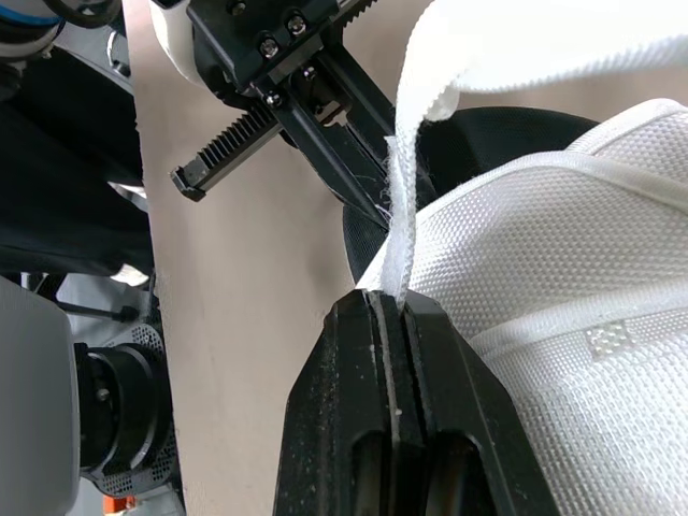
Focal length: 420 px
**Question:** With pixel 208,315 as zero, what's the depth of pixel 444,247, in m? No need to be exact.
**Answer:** -0.10 meters

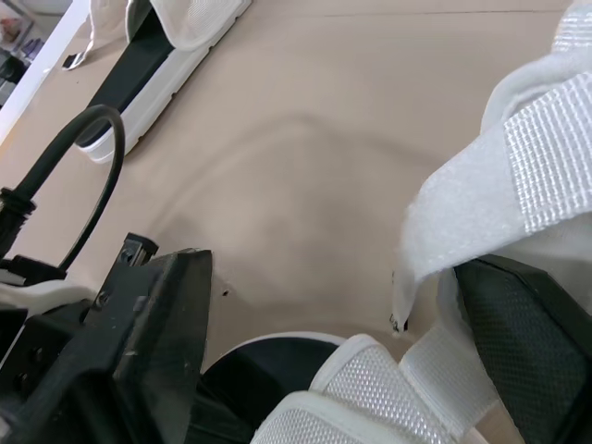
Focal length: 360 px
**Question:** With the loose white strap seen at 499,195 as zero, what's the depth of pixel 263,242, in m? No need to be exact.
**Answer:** 0.13 meters

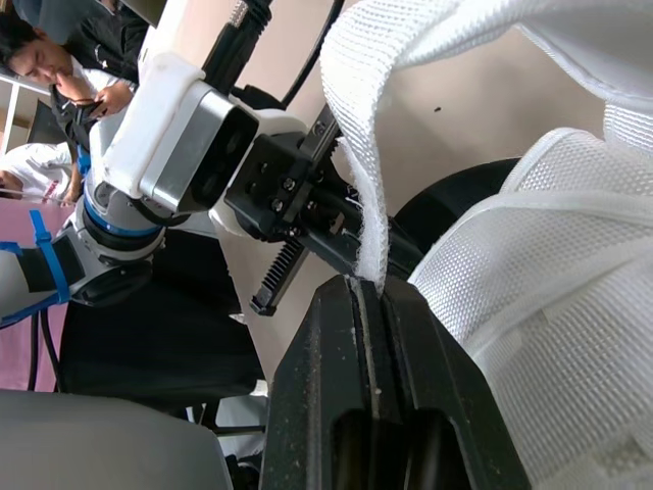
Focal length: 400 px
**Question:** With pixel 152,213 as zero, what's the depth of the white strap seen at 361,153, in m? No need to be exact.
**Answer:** -0.14 meters

